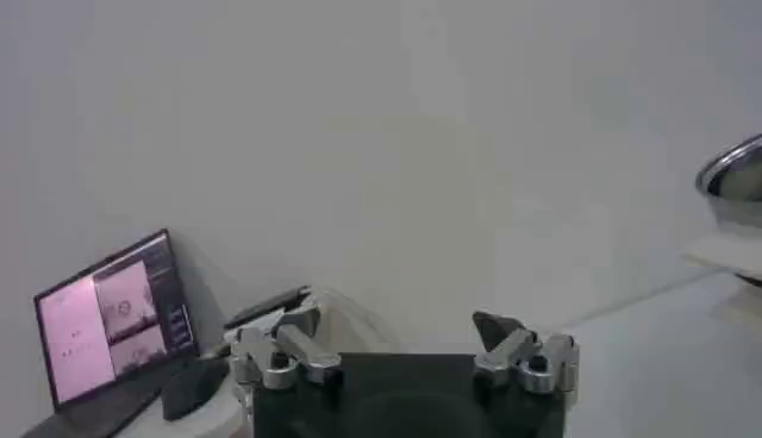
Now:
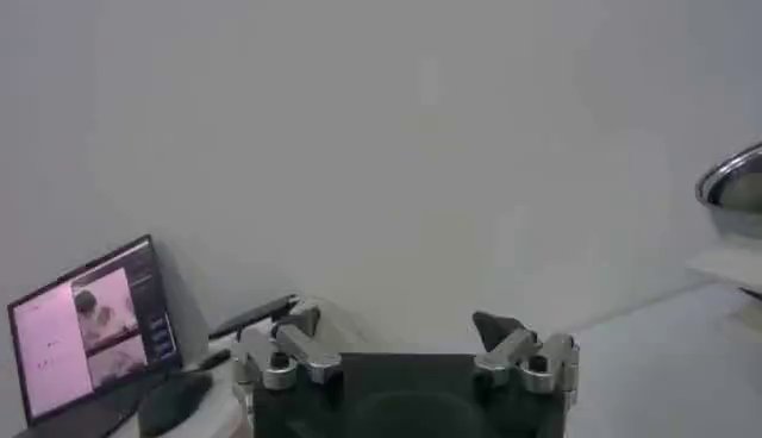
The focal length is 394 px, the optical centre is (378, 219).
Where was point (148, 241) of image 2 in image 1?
[165, 234]
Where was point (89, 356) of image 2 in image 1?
[111, 345]
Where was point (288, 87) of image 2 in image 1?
[299, 84]
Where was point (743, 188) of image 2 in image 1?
[743, 179]
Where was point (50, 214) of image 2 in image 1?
[72, 210]
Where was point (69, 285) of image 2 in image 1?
[91, 277]
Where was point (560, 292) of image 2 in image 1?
[566, 283]
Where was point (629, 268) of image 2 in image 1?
[634, 259]
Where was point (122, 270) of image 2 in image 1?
[141, 263]
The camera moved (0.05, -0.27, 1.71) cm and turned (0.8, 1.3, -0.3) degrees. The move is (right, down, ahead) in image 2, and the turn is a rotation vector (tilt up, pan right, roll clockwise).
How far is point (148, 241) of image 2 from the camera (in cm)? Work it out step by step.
Match in image 1: (165, 234)
Lens distortion: small
With the camera's turn undone = (165, 234) rotated by (-0.8, -1.3, 0.3) degrees = (153, 239)
Shift in x = 153 - 148 = 5 px, too small to triangulate
Estimated depth ~ 73.2 cm
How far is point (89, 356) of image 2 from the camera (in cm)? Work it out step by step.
Match in image 1: (111, 345)
Lens distortion: small
With the camera's turn undone = (111, 345) rotated by (-0.8, -1.3, 0.3) degrees = (96, 352)
Shift in x = 96 - 89 = 7 px, too small to triangulate
Estimated depth ~ 74.0 cm
